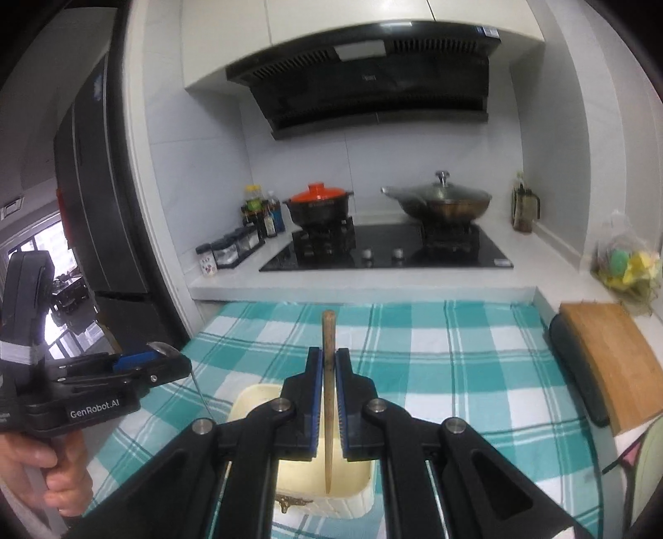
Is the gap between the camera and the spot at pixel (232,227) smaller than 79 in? yes
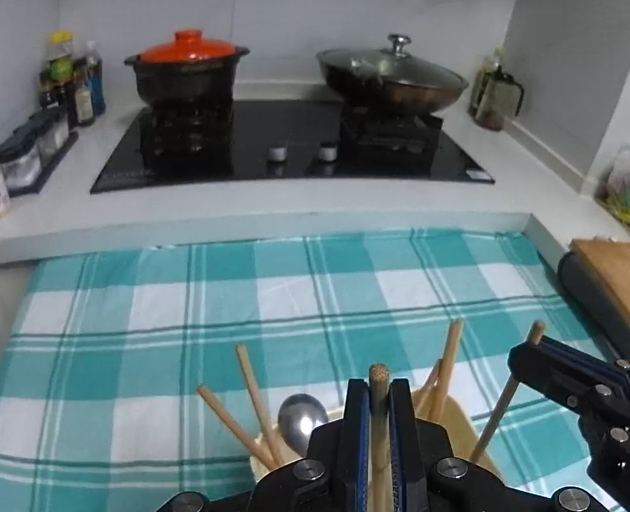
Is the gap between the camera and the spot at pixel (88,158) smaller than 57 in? yes
